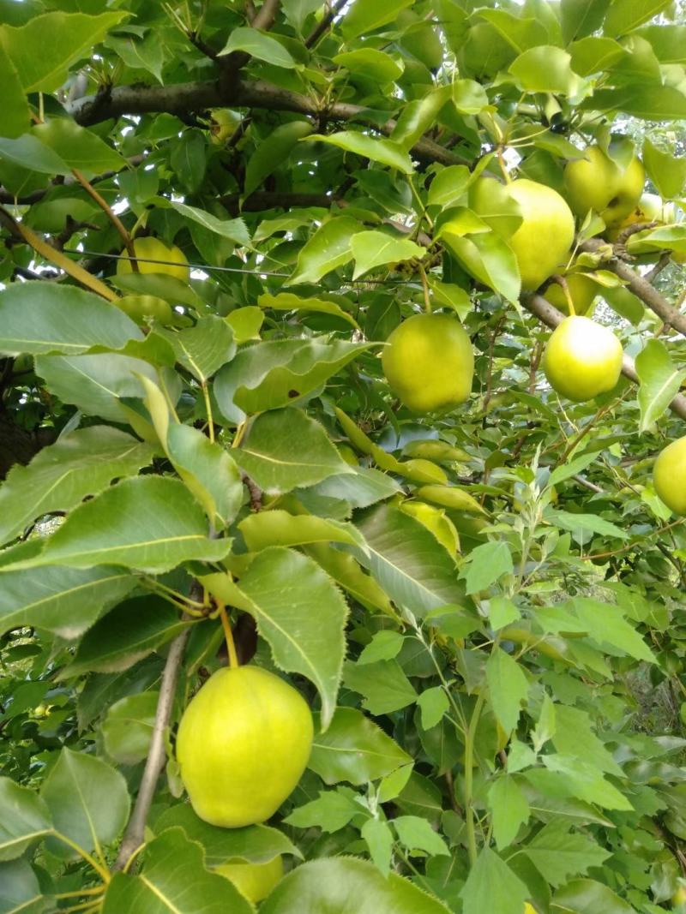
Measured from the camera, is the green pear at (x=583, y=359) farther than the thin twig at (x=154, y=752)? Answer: yes
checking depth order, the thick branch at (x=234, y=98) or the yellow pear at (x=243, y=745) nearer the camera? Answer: The yellow pear is closest.
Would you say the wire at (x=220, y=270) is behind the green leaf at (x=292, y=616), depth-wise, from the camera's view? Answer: yes
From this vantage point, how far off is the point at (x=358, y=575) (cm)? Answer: Roughly 56.7 cm from the viewpoint.
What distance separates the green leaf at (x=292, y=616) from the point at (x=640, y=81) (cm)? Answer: Just about 49.5 cm.
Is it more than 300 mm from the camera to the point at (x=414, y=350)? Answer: yes
